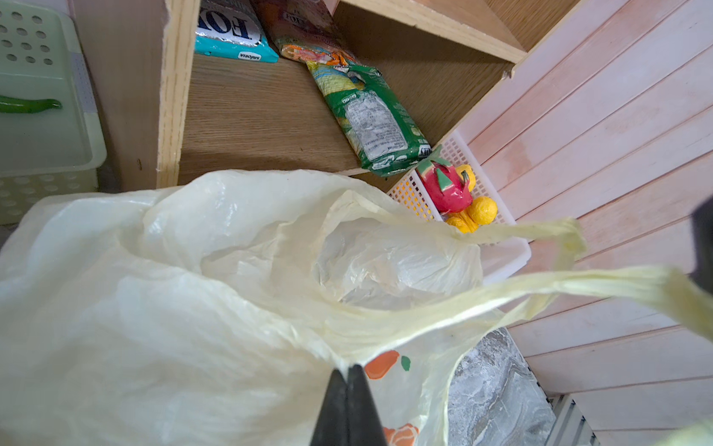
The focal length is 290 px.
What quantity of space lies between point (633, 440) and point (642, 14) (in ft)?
2.245

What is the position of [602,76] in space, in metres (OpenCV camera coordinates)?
(0.416, -0.232, 0.495)

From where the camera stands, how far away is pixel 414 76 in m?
0.371

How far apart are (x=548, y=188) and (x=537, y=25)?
1.269ft

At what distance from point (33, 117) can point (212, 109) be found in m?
0.259

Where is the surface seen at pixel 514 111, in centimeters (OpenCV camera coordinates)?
(32.5, -21.5, 59.8)

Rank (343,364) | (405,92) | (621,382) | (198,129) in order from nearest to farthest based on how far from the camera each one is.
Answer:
1. (343,364)
2. (198,129)
3. (405,92)
4. (621,382)

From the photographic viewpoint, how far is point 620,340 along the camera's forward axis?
540 millimetres

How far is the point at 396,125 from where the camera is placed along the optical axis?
1.043 ft

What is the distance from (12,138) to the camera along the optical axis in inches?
11.50

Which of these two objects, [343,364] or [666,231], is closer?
[343,364]

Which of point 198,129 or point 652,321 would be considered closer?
point 198,129

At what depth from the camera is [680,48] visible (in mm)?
433

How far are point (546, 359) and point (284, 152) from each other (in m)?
0.688

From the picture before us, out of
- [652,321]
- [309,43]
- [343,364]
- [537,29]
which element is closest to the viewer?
[343,364]

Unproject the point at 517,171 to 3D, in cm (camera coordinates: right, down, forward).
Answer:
(33.7, -10.2, 61.5)

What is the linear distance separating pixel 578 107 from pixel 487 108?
0.534 ft

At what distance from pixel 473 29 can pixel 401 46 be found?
0.194m

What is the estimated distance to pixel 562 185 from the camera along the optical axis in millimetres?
562

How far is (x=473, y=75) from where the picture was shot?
1.057 ft

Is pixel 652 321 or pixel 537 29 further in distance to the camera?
pixel 652 321

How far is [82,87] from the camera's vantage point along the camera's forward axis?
278 millimetres

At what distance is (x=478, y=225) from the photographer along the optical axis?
622 millimetres
